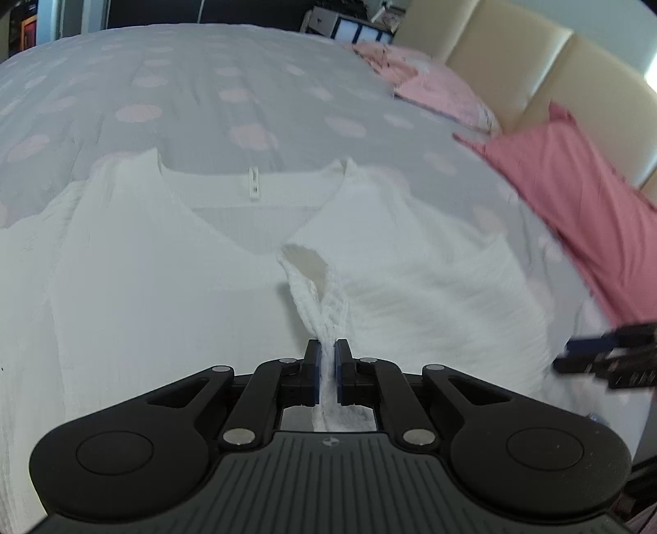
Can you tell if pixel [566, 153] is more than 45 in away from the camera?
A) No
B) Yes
A) No
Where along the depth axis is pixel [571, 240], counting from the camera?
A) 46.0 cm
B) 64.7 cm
A) 46.0 cm
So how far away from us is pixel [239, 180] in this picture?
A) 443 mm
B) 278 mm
B) 278 mm
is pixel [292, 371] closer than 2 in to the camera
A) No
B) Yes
A) No
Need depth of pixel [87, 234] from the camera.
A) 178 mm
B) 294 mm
A) 178 mm
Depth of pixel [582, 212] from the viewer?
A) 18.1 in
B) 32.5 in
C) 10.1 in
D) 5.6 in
A) 18.1 in
